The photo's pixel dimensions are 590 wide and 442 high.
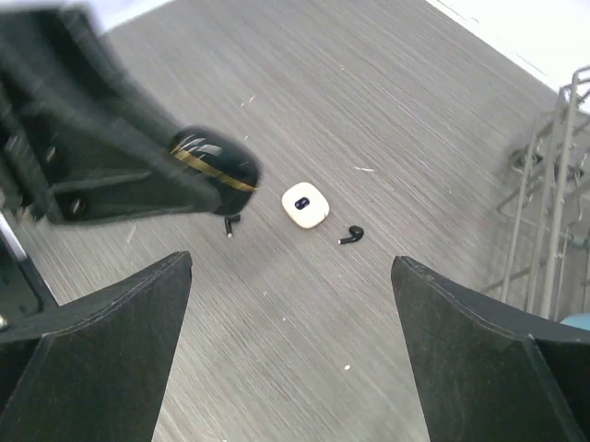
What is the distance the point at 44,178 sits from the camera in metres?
0.174

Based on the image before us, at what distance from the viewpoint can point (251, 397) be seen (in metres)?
0.349

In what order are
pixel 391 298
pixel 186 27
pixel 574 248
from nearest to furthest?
1. pixel 391 298
2. pixel 574 248
3. pixel 186 27

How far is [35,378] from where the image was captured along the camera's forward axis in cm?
6.2

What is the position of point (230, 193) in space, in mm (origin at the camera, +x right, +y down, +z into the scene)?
(-36, -15, 199)

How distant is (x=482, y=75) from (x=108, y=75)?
0.539m

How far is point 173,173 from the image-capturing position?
0.604 feet

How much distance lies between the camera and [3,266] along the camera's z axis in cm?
38.0

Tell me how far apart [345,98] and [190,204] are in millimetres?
378

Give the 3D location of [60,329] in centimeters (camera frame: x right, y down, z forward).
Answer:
(-4.8, 2.2, 7.2)

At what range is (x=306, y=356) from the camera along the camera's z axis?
14.45 inches

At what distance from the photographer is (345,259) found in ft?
1.351

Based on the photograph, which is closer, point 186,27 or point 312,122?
point 312,122

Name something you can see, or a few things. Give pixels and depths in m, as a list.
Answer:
- table (388,101): 0.512 m

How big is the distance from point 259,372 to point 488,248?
0.298m

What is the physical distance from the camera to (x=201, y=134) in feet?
0.625

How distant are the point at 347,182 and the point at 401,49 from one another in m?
0.262

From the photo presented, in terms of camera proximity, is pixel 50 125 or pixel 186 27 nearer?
pixel 50 125
